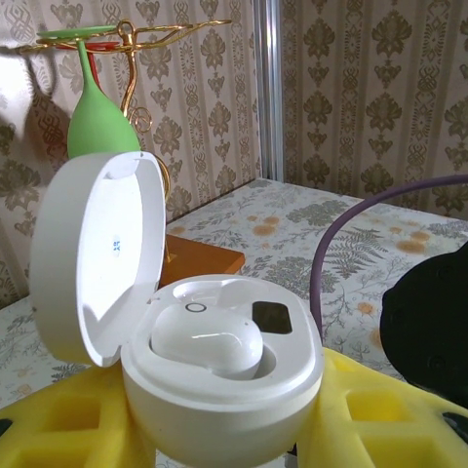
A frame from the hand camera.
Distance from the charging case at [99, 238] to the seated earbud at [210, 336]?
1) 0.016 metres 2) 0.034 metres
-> 2
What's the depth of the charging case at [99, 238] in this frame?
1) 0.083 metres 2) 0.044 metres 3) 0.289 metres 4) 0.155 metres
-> 1
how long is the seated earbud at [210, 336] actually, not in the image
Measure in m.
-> 0.021 metres
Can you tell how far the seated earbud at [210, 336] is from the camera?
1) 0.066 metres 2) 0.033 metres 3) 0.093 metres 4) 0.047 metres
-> 1
